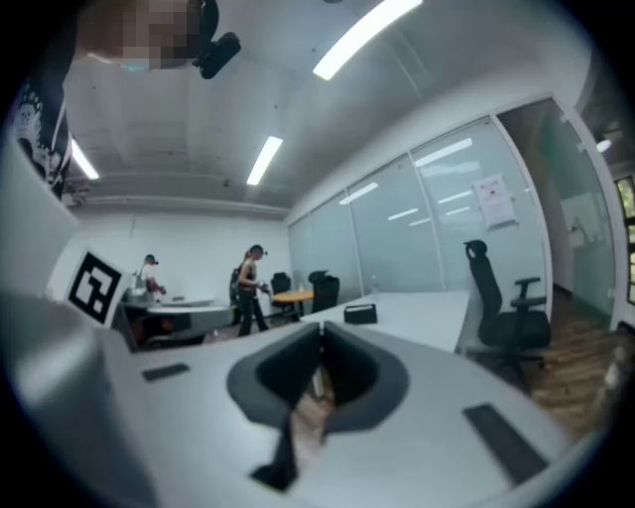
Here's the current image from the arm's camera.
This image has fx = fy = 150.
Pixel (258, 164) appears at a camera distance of 2.10 metres.
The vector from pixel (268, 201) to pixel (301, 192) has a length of 1.14 metres.
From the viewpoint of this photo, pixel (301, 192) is 3.48 metres away.
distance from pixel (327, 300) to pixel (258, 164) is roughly 2.28 metres
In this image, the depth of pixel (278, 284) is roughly 3.61 metres.
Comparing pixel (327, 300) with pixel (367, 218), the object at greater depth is pixel (367, 218).
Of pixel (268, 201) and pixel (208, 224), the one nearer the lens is pixel (208, 224).
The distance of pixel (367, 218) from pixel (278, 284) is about 2.67 metres.
